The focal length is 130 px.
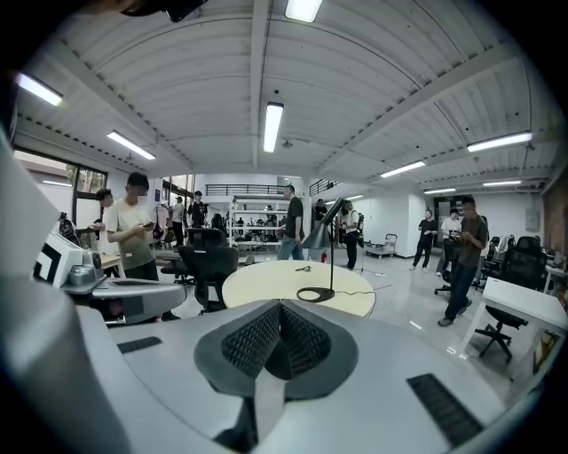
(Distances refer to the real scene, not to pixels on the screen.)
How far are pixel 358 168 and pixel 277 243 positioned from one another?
3.47 m

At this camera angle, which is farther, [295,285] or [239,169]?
[239,169]

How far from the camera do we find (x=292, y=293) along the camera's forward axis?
0.76 meters

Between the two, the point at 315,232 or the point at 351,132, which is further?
the point at 351,132

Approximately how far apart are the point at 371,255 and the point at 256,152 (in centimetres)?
513.4

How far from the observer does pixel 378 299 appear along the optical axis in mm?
1814

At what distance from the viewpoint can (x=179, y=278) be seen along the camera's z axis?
6.983 feet

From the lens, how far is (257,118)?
1638mm

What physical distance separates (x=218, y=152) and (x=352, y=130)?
3119 mm

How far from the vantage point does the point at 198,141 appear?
7.740 ft

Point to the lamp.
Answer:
[324,221]

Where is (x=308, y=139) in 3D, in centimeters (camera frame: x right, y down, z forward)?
(59.4, -197.4, 251.9)

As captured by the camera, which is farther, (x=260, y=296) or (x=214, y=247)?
(x=214, y=247)

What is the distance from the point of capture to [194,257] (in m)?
0.96

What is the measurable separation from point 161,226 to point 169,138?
3.42m

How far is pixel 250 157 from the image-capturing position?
3372 mm

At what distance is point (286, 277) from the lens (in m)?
0.98

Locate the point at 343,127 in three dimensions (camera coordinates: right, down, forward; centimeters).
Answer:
(116.8, -193.4, 198.0)
